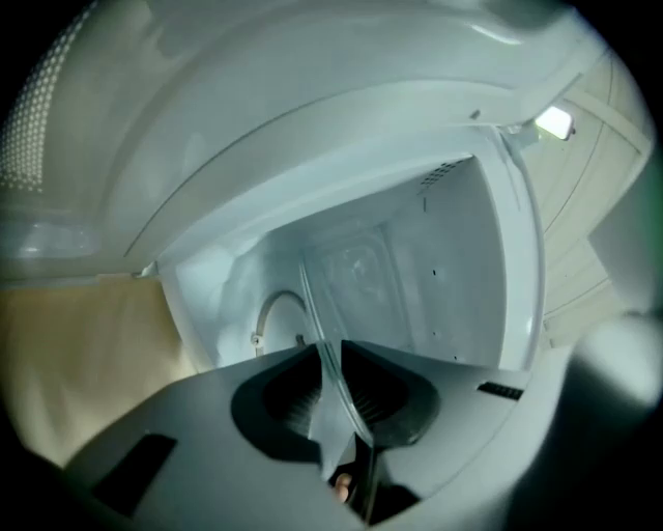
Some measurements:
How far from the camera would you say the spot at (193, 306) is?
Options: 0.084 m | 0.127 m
0.084 m

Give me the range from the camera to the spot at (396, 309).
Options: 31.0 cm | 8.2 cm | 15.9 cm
31.0 cm

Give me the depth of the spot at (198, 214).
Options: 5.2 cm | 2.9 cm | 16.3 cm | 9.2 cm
5.2 cm

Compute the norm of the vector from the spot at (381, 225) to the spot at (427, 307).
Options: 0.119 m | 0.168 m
0.168 m

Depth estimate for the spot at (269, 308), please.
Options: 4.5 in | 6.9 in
6.9 in

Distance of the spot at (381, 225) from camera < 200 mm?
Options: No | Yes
No

